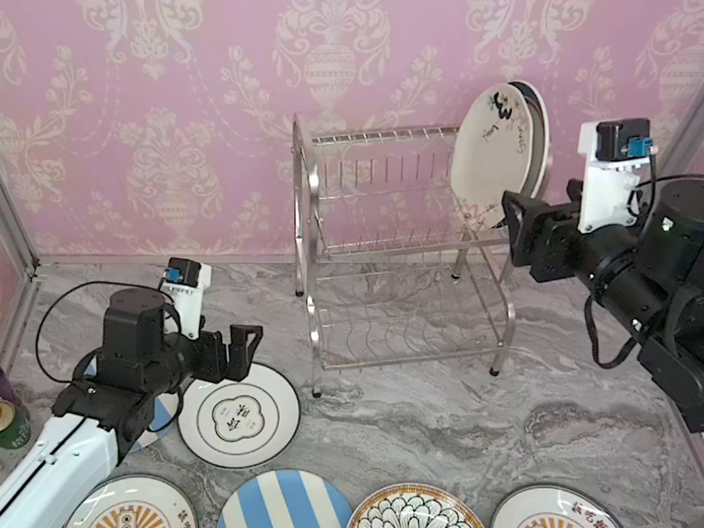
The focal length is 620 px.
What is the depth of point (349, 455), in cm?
96.5
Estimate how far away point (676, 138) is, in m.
1.04
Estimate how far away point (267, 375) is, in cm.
103.4
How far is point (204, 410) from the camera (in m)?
1.02
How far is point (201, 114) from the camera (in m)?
1.02
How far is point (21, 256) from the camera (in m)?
1.24
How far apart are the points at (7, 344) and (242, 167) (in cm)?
55.5
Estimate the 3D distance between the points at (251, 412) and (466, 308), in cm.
43.8
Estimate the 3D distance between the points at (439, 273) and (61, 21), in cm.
78.7
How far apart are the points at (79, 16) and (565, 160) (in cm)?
83.6
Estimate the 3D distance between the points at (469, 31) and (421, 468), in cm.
66.1
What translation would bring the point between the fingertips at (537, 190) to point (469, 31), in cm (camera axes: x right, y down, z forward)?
1.4, -29.4, 28.7
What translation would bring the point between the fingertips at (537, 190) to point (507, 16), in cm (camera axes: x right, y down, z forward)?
6.5, -31.0, 27.0
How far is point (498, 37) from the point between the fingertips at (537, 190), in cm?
41.8
